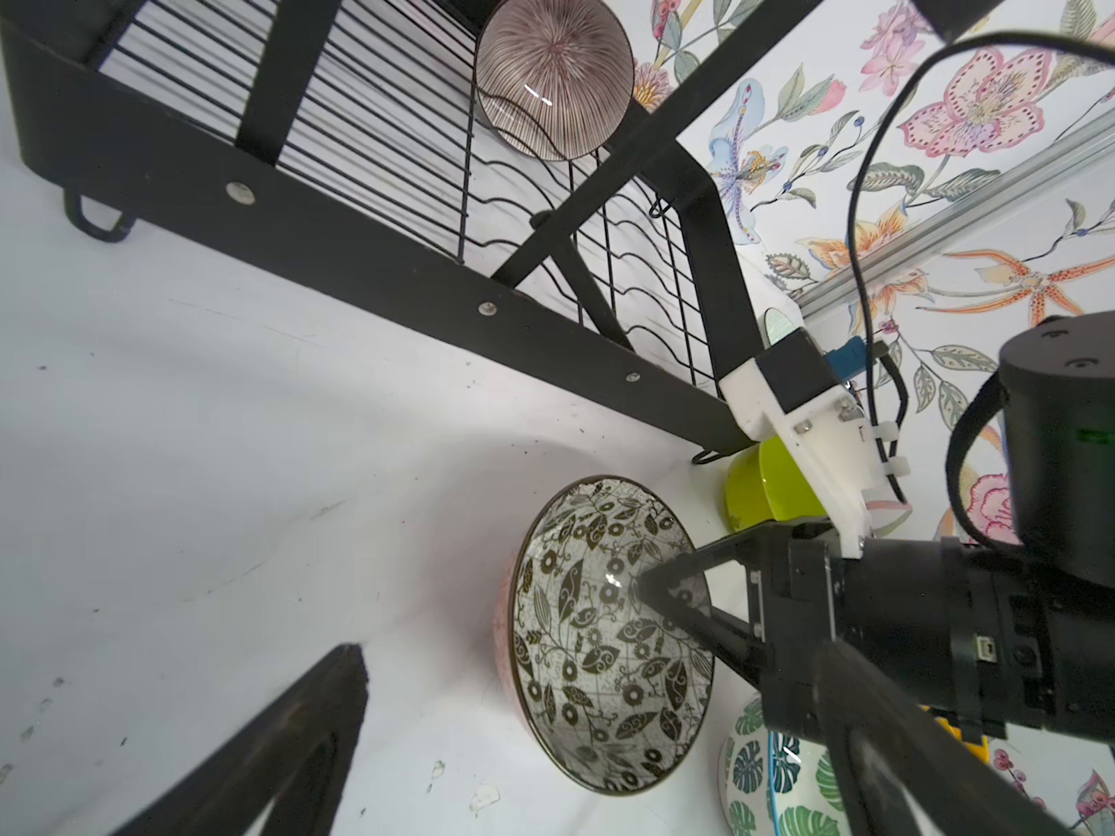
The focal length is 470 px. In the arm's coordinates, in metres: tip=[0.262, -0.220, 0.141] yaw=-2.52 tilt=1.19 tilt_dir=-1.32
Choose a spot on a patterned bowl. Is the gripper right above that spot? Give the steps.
Patterned bowl: pixel (606, 674)
Going straight down, the gripper lands at: (354, 708)
Error right in the picture ≈ 0.114 m
Error up in the picture ≈ 0.015 m
Picture right, in the arm's axes = (cos(yaw), sin(yaw)) = (cos(-2.52), sin(-2.52)) = (-0.813, -0.582)
Picture up, in the arm's axes = (-sin(yaw), cos(yaw)) = (0.582, -0.813)
Move = error right · picture right + error up · picture up = 0.114 · (-0.813, -0.582) + 0.015 · (0.582, -0.813) = (-0.084, -0.079) m
New position = tip + move = (0.262, -0.220) + (-0.084, -0.079) = (0.178, -0.299) m
Distance to move = √((-0.084)² + (-0.079)²) = 0.115 m
Lined up (within 0.02 m)? 0.115 ≥ 0.02, so no
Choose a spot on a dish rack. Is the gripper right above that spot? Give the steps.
Dish rack: pixel (276, 129)
Going straight down, the gripper lands at: (354, 708)
Error right in the picture ≈ -0.091 m
Error up in the picture ≈ 0.143 m
Picture right, in the arm's axes = (cos(yaw), sin(yaw)) = (cos(-2.52), sin(-2.52)) = (-0.813, -0.582)
Picture up, in the arm's axes = (-sin(yaw), cos(yaw)) = (0.582, -0.813)
Move = error right · picture right + error up · picture up = -0.091 · (-0.813, -0.582) + 0.143 · (0.582, -0.813) = (0.157, -0.063) m
New position = tip + move = (0.262, -0.220) + (0.157, -0.063) = (0.419, -0.283) m
Distance to move = √(0.157² + (-0.063)²) = 0.169 m
Lined up (within 0.02 m)? 0.169 ≥ 0.02, so no
